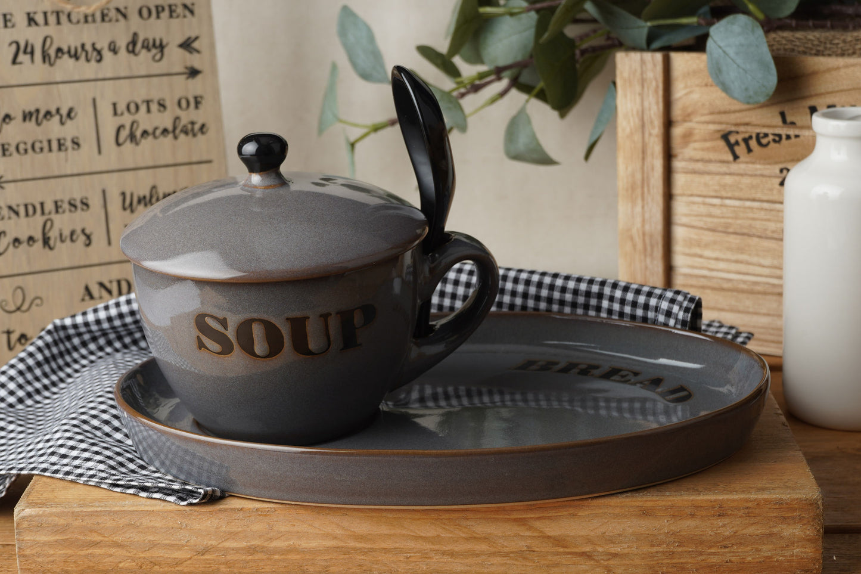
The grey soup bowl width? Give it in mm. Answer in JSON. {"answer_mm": 122}
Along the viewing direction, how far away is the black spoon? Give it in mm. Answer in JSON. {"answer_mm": 570}
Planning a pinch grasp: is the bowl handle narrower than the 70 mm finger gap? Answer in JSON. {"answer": true}
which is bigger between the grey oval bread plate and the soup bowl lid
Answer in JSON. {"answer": "grey oval bread plate"}
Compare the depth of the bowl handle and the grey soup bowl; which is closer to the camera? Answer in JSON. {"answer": "grey soup bowl"}
